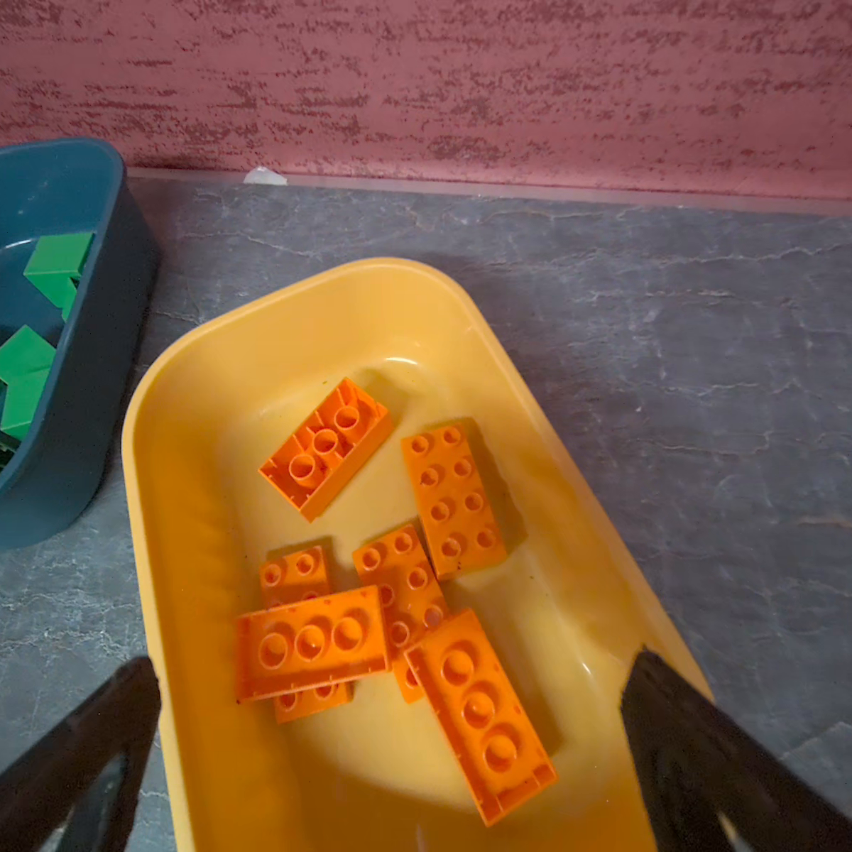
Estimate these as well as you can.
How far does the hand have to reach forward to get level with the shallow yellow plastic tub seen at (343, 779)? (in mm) 51 mm
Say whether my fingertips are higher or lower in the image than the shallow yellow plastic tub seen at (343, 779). Higher
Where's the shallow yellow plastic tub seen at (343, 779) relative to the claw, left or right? Left
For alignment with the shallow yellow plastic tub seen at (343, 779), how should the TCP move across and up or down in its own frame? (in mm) 15 mm left; 127 mm down
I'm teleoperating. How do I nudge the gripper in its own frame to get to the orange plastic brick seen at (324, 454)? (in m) 0.027 m left; 0.036 m down; 0.141 m forward
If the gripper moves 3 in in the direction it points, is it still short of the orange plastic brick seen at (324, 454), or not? Yes
